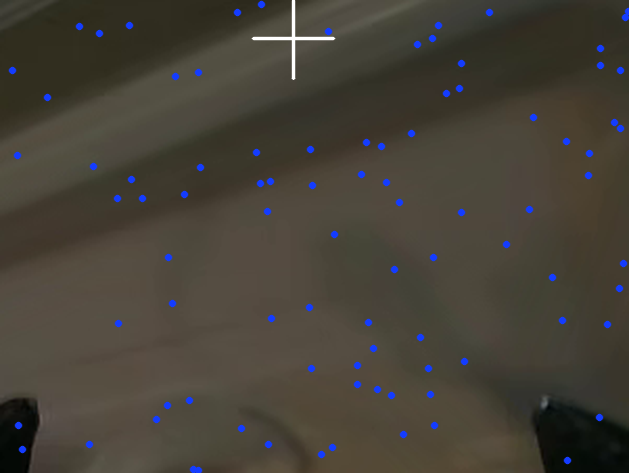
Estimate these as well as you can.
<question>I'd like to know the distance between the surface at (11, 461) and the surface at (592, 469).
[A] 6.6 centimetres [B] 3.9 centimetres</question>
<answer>[A] 6.6 centimetres</answer>
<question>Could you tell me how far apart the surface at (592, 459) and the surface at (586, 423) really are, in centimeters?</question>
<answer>0.6 centimetres.</answer>
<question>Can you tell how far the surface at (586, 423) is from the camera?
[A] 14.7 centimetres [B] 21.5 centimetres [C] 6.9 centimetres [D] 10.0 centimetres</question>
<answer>[D] 10.0 centimetres</answer>
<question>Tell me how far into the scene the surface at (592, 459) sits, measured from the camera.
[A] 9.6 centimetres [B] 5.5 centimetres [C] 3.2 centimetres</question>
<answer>[A] 9.6 centimetres</answer>
